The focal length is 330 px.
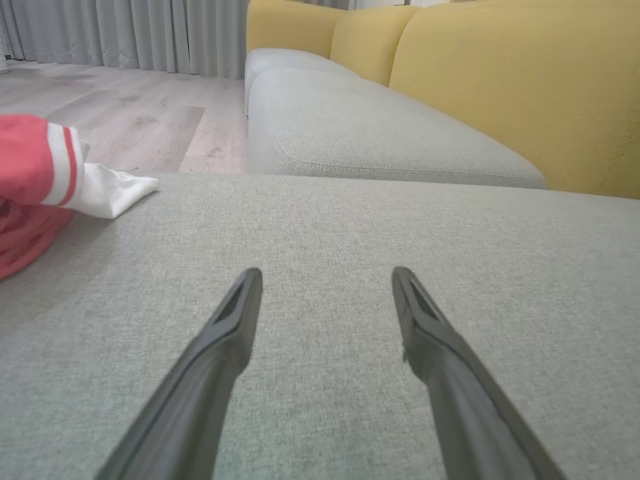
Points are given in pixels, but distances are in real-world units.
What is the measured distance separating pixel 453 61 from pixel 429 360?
119.6 cm

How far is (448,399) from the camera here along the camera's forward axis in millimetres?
63

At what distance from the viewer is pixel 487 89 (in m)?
0.878

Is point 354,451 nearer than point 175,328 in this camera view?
Yes

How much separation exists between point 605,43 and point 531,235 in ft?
1.960

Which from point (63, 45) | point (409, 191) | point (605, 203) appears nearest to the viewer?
point (409, 191)

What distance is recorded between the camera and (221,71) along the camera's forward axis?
10.633 feet

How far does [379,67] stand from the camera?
5.116 feet

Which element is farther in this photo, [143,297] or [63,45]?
[63,45]

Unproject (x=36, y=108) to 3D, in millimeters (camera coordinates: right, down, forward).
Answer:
(-1489, -693, 1703)

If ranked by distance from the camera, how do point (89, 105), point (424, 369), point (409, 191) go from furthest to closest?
point (89, 105)
point (409, 191)
point (424, 369)

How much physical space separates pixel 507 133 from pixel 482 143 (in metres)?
0.162

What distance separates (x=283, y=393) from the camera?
0.130 metres

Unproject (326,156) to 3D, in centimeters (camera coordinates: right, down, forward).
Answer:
(1.1, -13.5, 53.2)

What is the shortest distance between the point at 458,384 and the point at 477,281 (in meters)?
0.158

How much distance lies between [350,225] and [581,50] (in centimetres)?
72.0

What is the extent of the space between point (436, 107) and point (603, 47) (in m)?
0.548

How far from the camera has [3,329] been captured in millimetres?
140

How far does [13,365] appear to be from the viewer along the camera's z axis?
12.7 cm

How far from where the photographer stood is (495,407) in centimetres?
5.8

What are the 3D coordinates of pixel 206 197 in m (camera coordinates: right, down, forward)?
(-0.095, -0.035, 0.275)

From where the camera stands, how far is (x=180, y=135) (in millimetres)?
1608
